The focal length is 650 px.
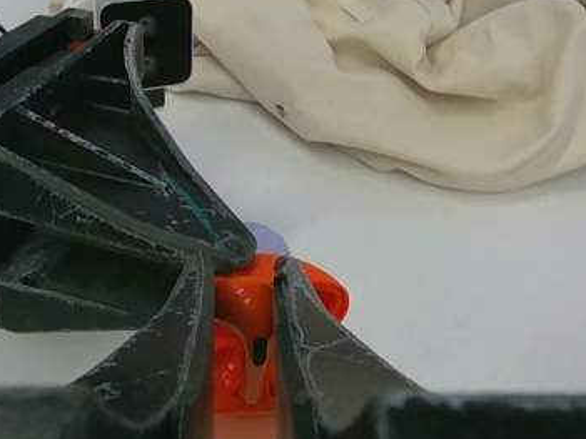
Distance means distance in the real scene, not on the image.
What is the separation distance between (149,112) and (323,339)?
126 millimetres

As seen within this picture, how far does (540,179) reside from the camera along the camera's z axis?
44.5 centimetres

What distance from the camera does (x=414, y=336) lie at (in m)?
0.361

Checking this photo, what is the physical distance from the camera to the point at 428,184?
0.444 m

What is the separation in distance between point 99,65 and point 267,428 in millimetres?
130

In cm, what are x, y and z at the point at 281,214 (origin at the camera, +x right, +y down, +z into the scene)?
(-0.8, -0.3, 40.9)

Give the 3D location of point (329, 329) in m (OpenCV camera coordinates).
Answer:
(0.006, 0.017, 0.101)

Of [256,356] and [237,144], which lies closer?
[256,356]

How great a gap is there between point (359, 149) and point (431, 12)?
131 millimetres

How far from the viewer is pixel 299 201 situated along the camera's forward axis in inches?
16.50

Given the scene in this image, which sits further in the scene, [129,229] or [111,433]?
[129,229]

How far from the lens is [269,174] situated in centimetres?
43.2

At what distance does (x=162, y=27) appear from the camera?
27.2cm

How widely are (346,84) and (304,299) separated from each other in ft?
1.140

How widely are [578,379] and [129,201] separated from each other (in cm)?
28.2

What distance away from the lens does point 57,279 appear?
18.4 centimetres

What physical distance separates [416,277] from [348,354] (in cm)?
30.5

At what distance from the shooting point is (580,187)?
0.464m

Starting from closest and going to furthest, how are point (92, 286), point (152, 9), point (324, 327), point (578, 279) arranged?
1. point (324, 327)
2. point (92, 286)
3. point (152, 9)
4. point (578, 279)

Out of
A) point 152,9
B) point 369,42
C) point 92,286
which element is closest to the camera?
point 92,286

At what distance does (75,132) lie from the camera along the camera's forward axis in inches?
7.69

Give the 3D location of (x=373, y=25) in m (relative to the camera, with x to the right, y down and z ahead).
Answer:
(0.059, -0.144, 0.484)

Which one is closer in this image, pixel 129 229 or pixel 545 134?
pixel 129 229
